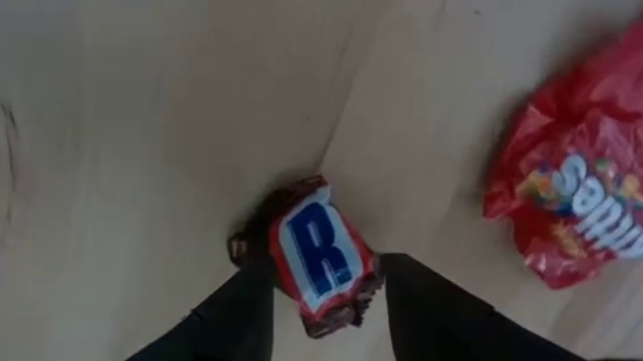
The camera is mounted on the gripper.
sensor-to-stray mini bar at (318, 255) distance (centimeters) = 12.1
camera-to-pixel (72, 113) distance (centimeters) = 10.4
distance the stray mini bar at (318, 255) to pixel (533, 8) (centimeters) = 8.5
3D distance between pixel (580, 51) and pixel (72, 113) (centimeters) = 13.6
